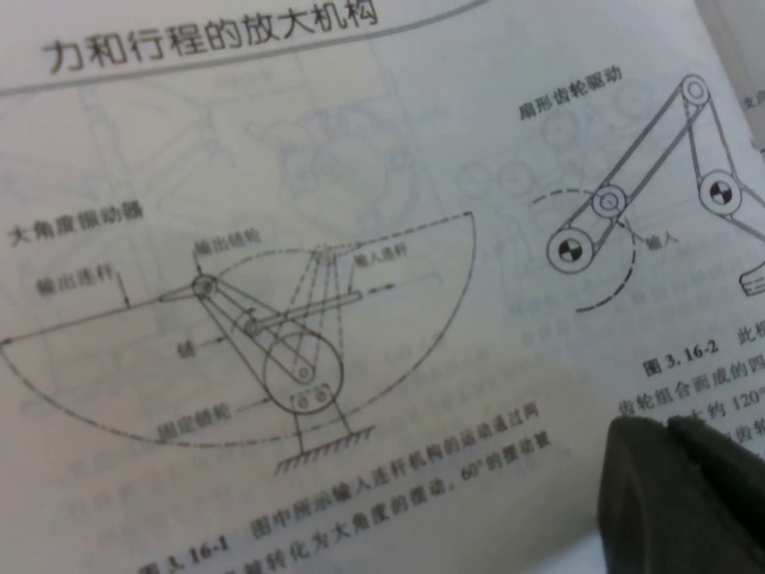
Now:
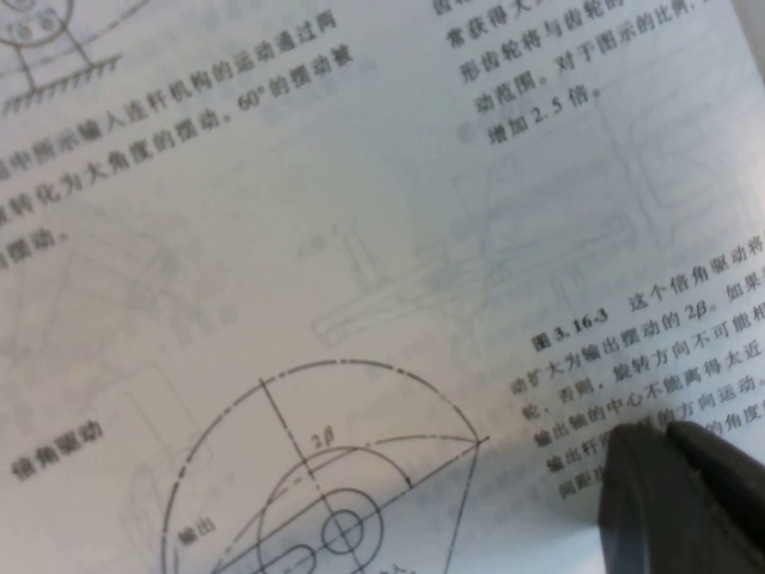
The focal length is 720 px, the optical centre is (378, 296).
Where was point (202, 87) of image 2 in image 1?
[431, 455]
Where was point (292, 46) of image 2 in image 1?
[509, 425]
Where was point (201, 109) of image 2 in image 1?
[428, 474]
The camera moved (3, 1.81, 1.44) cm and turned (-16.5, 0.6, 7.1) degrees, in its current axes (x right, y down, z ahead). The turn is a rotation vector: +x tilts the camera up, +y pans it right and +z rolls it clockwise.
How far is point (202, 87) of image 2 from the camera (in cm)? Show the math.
In image 1: (431, 455)
Lens distortion: small
With the camera's turn undone = (431, 455) rotated by (16.5, -0.6, -7.1) degrees = (429, 238)
Parallax in x = 429 - 202 = 227 px
Pixels from centre = 429 - 378 = 51 px
Depth = (focal length * move right - pixels from centre * move ahead) / parallax = (720 * 3 - 51 * 1.44) / 227 = (2160 - 73.44) / 227 = 2086.56 / 227 = 9.2 cm
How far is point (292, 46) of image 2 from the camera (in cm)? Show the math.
In image 1: (509, 425)
Lens distortion: small
With the camera's turn undone = (509, 425) rotated by (16.5, -0.6, -7.1) degrees = (502, 200)
Parallax in x = 502 - 292 = 210 px
Pixels from centre = 502 - 378 = 124 px
Depth = (focal length * move right - pixels from centre * move ahead) / parallax = (720 * 3 - 124 * 1.44) / 210 = (2160 - 178.56) / 210 = 1981.44 / 210 = 9.4 cm
